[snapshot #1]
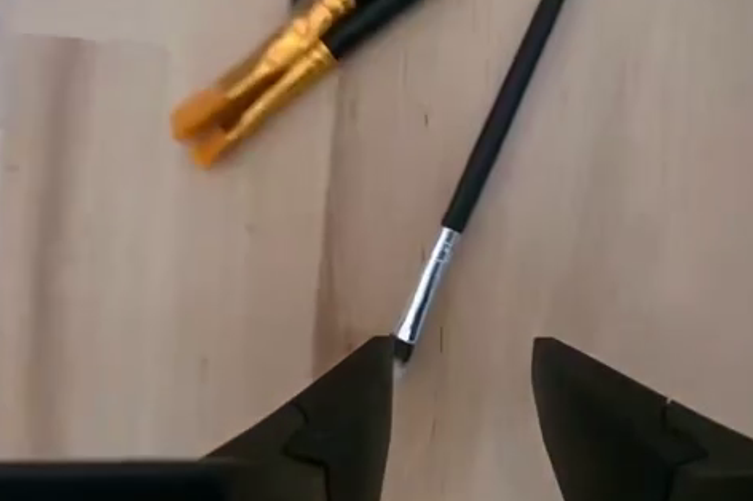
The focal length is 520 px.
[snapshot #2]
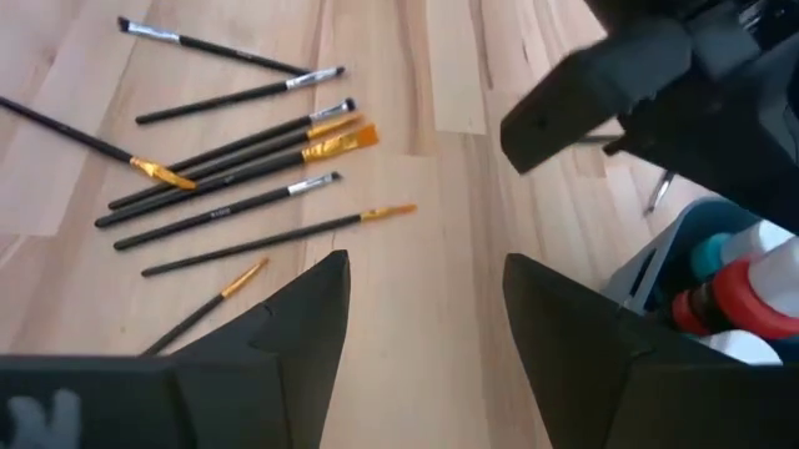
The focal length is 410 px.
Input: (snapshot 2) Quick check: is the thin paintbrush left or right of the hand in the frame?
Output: left
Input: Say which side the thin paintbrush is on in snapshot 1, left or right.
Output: right
